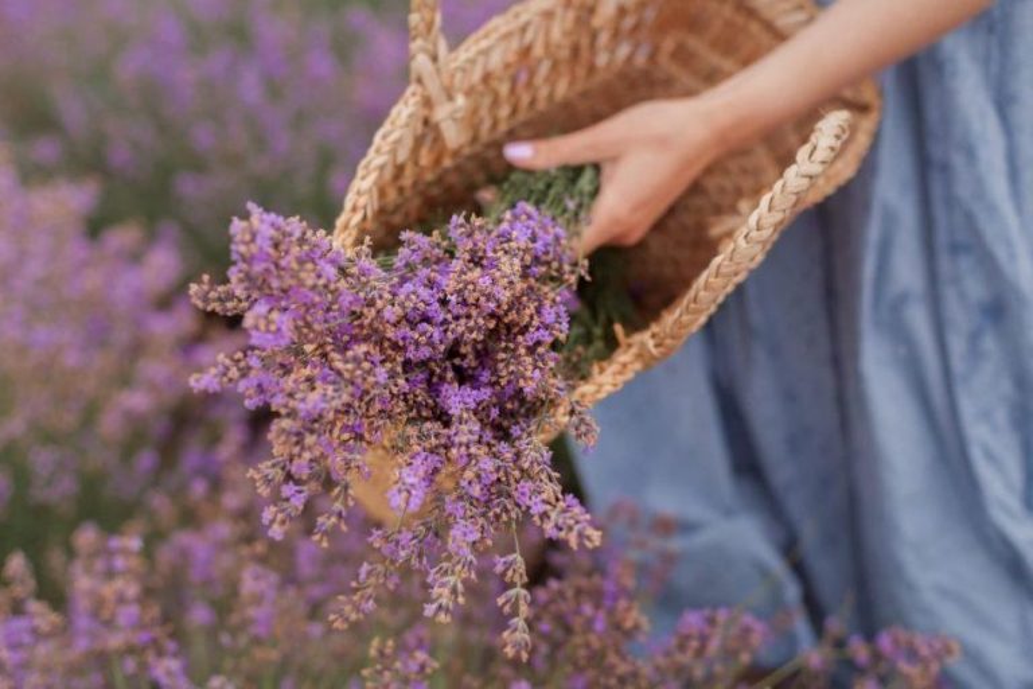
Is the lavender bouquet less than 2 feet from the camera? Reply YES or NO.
NO.

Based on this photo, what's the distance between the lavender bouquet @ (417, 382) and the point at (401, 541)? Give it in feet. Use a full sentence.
From the lavender bouquet @ (417, 382) to the point at (401, 541) it is 0.3 feet.

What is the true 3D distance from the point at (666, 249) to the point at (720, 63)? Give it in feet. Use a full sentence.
From the point at (666, 249) to the point at (720, 63) it is 0.6 feet.

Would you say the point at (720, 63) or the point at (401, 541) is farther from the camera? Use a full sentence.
As for the point at (720, 63) and the point at (401, 541), the farther away is the point at (720, 63).

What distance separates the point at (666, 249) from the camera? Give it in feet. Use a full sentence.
The point at (666, 249) sits 4.4 feet from the camera.

